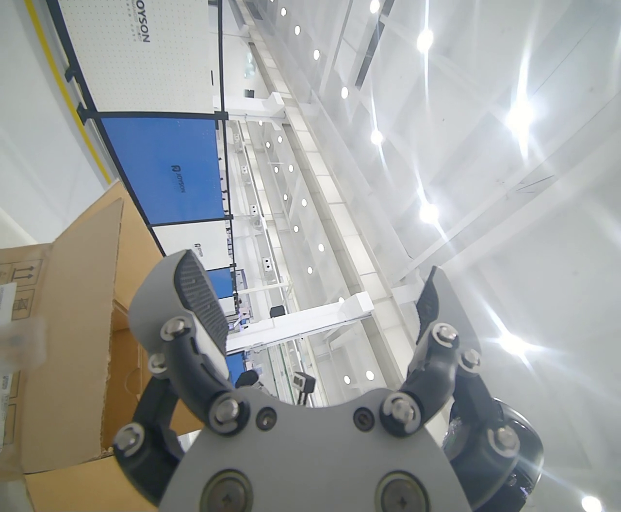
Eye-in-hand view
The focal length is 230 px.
I need to know which is nearer the camera, the spot at <370, 191> or the spot at <198, 194>. Format: JSON
Answer: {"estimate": "spot at <198, 194>"}
Estimate the camera's range to the spot at <443, 155>. Measure in metres. Format: JSON
Answer: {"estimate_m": 5.75}
How do the spot at <543, 392> and the spot at <342, 138> compare, which is closer to the camera? Format: JSON
Answer: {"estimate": "spot at <543, 392>"}
What's the distance to the spot at <385, 303> from the camera position? Measure in metres. Format: JSON
Answer: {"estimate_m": 8.12}
Quick one: depth of the spot at <507, 107>? Measure in metres. Format: JSON
Answer: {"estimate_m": 4.25}
What is the Euclidean distance between the spot at <443, 155> and the spot at <543, 392>? Measure in metres. Format: JSON
Answer: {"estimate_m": 5.71}
